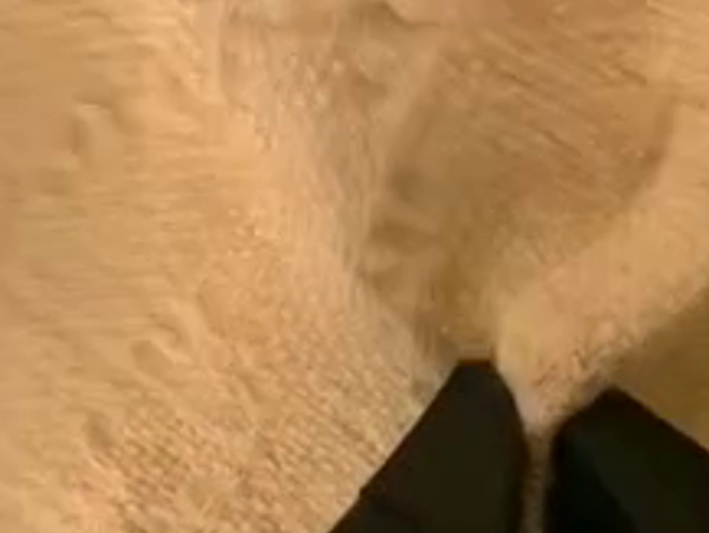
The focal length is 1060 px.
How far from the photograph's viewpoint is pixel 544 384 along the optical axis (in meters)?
0.096

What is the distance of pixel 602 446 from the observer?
8.3 centimetres

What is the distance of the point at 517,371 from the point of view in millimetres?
100

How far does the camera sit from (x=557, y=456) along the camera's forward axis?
8.6 cm

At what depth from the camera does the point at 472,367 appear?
102mm
